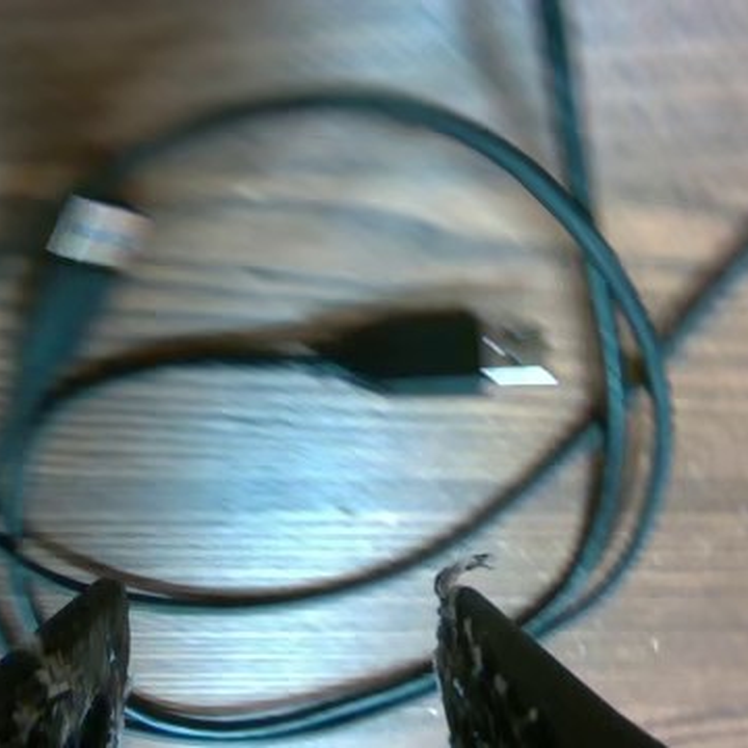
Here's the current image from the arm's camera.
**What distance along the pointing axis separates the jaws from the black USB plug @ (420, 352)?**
6.4 cm

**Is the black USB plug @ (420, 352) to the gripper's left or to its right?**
right

